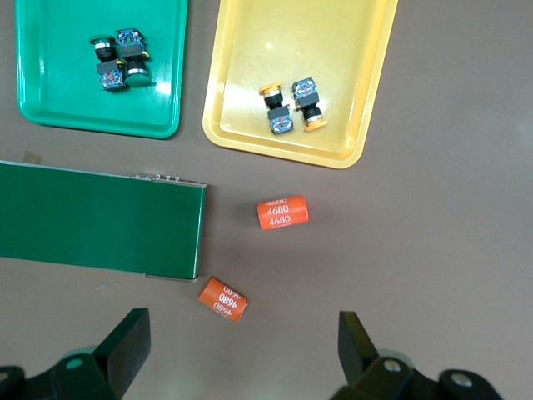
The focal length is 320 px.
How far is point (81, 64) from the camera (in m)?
0.522
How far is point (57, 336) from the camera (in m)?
0.604
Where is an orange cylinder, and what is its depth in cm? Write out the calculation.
Position in the image: (217, 296)
Edges: (205, 288), (242, 312)
Size in the image = sqrt((242 - 205)^2 + (312 - 288)^2) = 44 px
Actual size ≈ 7.9 cm
Depth = focal length * actual size / size in the image = 320 * 7.9 / 44 = 57.5 cm
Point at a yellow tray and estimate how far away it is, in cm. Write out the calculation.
Position in the image: (286, 41)
Edges: (212, 56), (376, 86)
Size in the image = sqrt((376 - 212)^2 + (86 - 56)^2) = 167 px
Actual size ≈ 26.2 cm
Depth = focal length * actual size / size in the image = 320 * 26.2 / 167 = 50.2 cm
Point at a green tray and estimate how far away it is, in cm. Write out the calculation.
Position in the image: (62, 93)
Edges: (17, 69), (181, 69)
Size in the image = 181 - 17 = 164 px
Actual size ≈ 25.6 cm
Depth = focal length * actual size / size in the image = 320 * 25.6 / 164 = 50.0 cm
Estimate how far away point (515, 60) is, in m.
0.536
